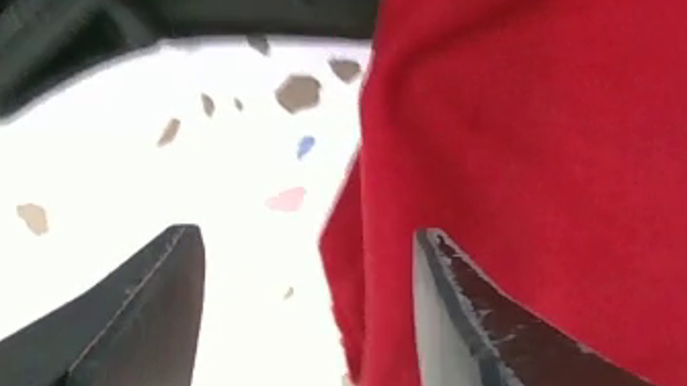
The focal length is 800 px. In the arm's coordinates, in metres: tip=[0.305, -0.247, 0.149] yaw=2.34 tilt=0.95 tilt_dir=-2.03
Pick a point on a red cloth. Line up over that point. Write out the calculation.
Red cloth: at (679, 79)
Where the gripper would land: (468, 202)
Offset right in the image ≈ 0.060 m
Offset up in the image ≈ 0.038 m
Image right, in the arm's axes = (cos(yaw), sin(yaw)) = (cos(2.34), sin(2.34)) = (-0.696, 0.718)
Image up, in the arm's axes = (-sin(yaw), cos(yaw)) = (-0.718, -0.696)
Move = offset right · image right + offset up · image up = 0.060 · (-0.696, 0.718) + 0.038 · (-0.718, -0.696) = (-0.069, 0.017) m
New position = tip + move = (0.305, -0.247) + (-0.069, 0.017) = (0.236, -0.230) m
Length of the move = √((-0.069)² + 0.017²) = 0.071 m
Already lined up (within 0.02 m)? 0.071 ≥ 0.02, so no
